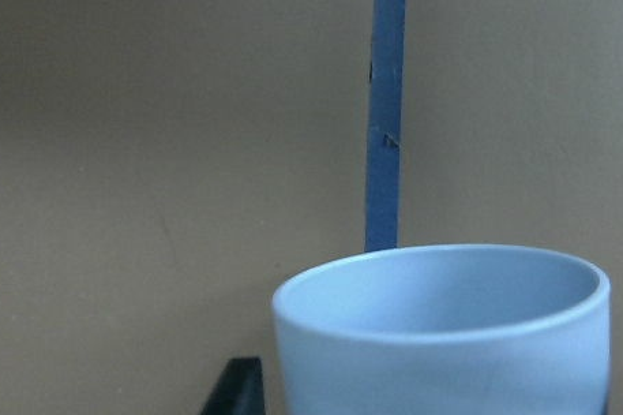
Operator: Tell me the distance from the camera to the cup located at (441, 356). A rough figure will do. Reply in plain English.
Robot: 5 inches.
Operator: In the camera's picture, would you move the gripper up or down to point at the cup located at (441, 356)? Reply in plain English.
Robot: It has to go up to point at the cup located at (441, 356).
